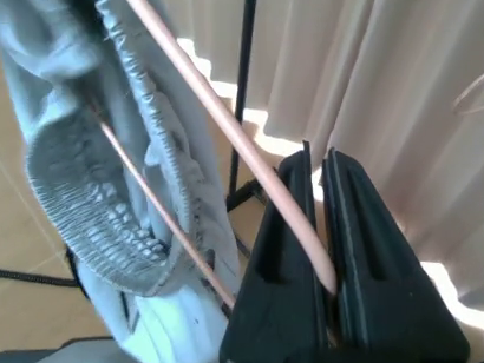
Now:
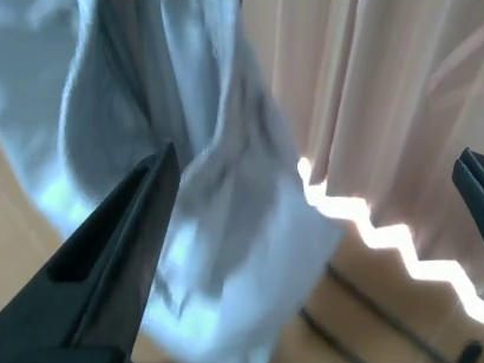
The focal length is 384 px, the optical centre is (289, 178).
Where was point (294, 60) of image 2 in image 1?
[304, 43]
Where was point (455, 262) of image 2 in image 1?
[439, 263]
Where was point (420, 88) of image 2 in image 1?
[430, 88]
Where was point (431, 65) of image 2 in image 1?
[445, 65]
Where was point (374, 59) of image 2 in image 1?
[387, 52]
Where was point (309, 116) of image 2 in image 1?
[313, 101]
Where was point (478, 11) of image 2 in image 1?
out of view
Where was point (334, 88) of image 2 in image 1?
[342, 77]
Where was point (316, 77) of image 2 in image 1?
[325, 63]
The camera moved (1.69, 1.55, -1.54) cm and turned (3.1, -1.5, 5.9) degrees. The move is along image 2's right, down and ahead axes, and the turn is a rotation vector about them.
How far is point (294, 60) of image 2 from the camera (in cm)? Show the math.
Same point in image 1: (304, 43)
Lens distortion: small
Without the rotation = (304, 43) rotated by (-3.1, 1.5, -5.9) degrees = (301, 64)
Shift in x = 301 − 294 = 7 px, too small to triangulate
Estimated depth ≈ 98.3 cm
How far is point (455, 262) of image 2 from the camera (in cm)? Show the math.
Same point in image 1: (439, 263)
Lens distortion: small
Without the rotation = (439, 263) rotated by (-3.1, 1.5, -5.9) degrees = (462, 269)
Shift in x = 462 − 455 = 7 px, too small to triangulate
Estimated depth ≈ 110.7 cm
